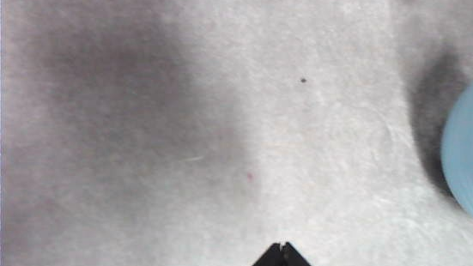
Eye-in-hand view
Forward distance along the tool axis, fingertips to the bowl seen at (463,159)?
~92 millimeters
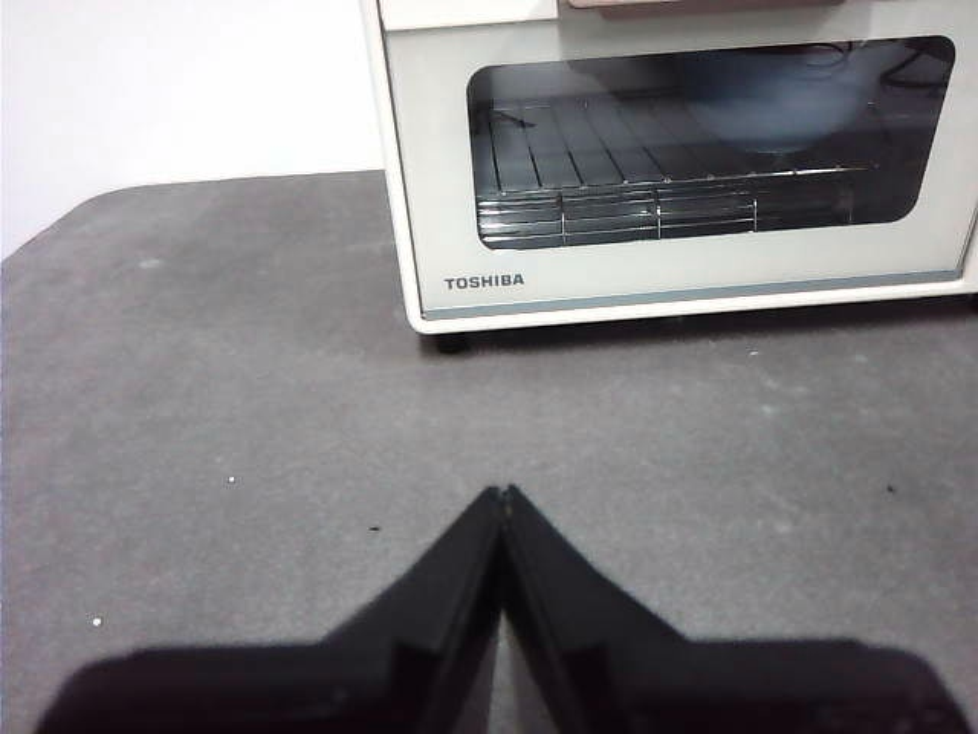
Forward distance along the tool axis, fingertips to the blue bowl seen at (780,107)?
~233 millimeters
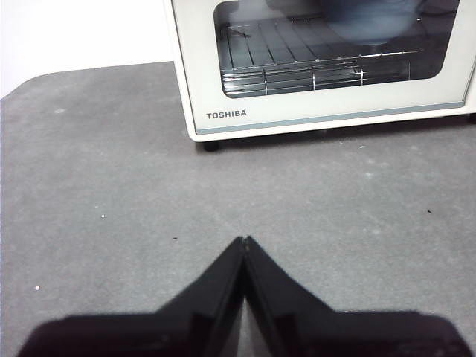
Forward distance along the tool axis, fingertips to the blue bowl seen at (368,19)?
~228 millimeters
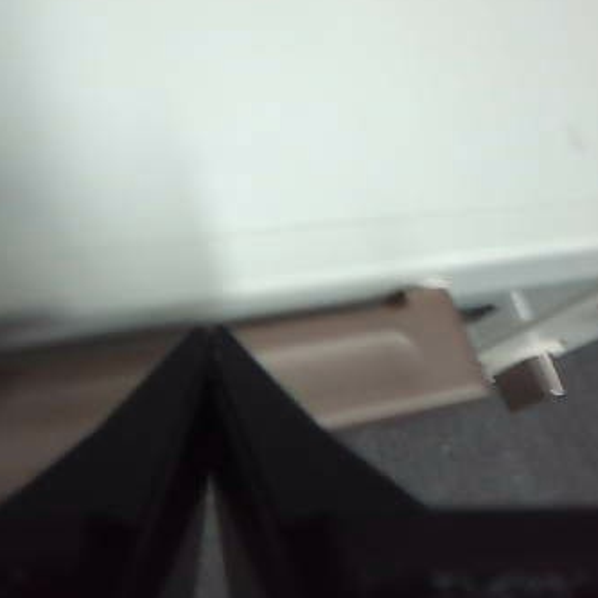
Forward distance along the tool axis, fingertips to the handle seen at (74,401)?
~18 millimeters
